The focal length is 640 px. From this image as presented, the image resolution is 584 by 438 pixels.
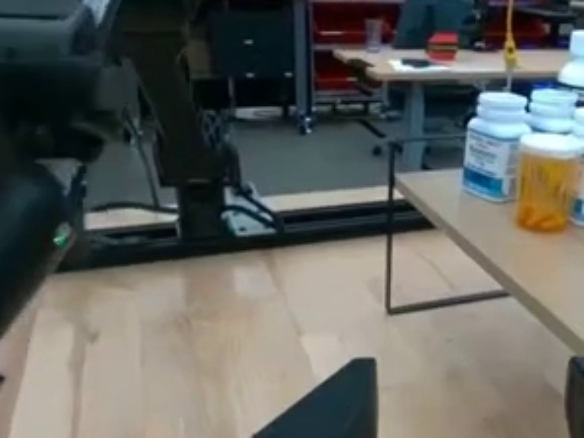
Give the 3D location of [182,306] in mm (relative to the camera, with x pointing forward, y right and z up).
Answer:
(666, -106, -89)

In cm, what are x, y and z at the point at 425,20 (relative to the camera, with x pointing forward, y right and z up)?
(333.1, 70.1, 103.0)

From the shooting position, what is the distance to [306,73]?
12.825ft

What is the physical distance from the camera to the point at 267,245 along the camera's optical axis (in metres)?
0.79

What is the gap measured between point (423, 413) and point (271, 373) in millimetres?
138

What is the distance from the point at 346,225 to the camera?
80.4cm

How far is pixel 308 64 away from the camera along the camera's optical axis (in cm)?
390.0

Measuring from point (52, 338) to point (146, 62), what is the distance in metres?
0.27

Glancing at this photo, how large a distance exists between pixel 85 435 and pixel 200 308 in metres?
0.19

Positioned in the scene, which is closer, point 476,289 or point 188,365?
point 188,365

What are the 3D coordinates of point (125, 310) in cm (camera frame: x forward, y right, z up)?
(66.3, -16.0, -9.2)

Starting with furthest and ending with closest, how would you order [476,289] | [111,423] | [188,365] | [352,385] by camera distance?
[476,289] → [188,365] → [111,423] → [352,385]

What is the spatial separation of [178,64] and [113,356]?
259mm

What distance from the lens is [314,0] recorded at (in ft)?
12.70

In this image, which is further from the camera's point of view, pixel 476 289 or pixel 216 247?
pixel 216 247

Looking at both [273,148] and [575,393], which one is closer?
[575,393]

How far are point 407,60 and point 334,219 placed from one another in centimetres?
205.4

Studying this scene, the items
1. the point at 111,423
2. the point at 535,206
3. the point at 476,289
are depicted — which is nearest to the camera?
the point at 535,206

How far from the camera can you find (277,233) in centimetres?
78.8

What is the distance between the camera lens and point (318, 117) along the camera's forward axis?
13.747 ft

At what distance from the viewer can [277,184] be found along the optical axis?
3.18 m

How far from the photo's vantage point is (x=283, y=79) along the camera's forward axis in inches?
159.72
